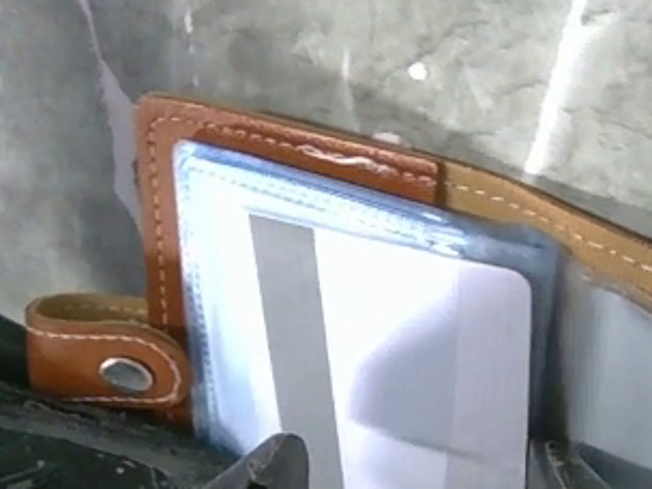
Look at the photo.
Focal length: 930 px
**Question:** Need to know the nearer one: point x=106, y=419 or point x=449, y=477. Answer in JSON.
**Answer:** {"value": "point x=449, y=477"}

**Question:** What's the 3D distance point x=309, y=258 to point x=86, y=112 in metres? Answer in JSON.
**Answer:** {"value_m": 0.093}

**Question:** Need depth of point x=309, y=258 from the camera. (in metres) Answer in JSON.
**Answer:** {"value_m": 0.151}

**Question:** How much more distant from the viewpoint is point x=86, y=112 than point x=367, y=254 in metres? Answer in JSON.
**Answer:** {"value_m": 0.078}

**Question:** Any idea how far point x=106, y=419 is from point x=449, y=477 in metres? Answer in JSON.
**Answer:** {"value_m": 0.067}

